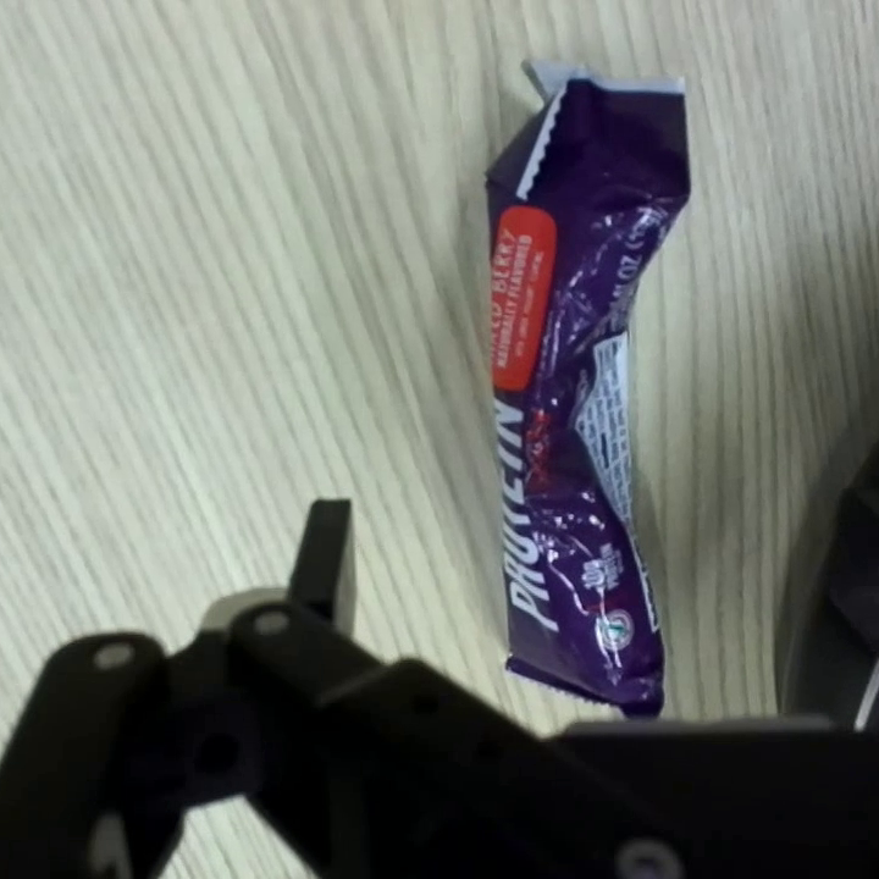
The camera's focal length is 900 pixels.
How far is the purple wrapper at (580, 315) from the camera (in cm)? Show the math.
Physical size ≈ 13.5 cm
Opposite edges: (561, 690), (593, 75)
Size in pixels = √((593 - 561)² + (690 - 75)²) = 616 px
Distance from the camera = focal length × physical size / size in pixels = 900 × 13.5 / 616 = 19.7 cm
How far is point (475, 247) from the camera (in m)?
0.199
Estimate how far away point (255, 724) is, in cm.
11.6
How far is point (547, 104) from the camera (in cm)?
17.4
